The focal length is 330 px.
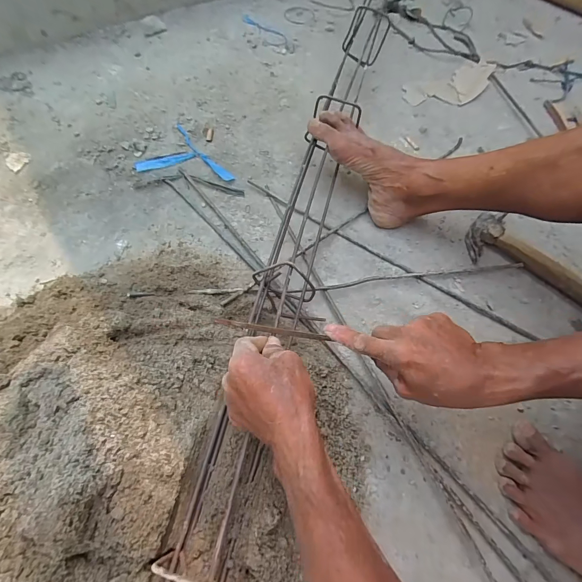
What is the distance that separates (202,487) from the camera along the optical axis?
0.341m

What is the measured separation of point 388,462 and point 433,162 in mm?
411

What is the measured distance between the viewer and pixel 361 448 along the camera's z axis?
0.406 m

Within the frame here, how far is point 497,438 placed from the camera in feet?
1.374

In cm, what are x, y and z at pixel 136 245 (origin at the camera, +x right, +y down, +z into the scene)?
(-25.3, -7.5, 53.9)

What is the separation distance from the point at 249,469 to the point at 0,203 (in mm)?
613

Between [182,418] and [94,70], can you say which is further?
[94,70]

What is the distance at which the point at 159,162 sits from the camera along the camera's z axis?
0.618 metres

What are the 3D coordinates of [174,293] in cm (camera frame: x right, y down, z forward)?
(-16.9, 0.3, 47.5)

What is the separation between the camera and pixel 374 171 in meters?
0.512

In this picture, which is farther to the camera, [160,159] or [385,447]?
[160,159]

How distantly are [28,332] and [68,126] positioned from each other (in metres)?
0.459

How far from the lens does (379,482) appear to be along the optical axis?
0.392 metres

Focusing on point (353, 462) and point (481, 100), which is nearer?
point (353, 462)

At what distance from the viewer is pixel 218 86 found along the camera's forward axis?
734 mm

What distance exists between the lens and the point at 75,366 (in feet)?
1.245

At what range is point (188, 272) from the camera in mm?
505

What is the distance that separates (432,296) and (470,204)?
0.469 ft

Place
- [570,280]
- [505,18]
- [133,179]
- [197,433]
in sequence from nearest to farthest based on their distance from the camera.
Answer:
[197,433]
[570,280]
[133,179]
[505,18]

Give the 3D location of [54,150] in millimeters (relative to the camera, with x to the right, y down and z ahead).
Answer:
(-453, -269, 629)

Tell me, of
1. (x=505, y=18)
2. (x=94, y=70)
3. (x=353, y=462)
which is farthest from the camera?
(x=505, y=18)

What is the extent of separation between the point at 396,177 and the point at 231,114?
0.398 m

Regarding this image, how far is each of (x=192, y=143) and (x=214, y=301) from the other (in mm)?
366
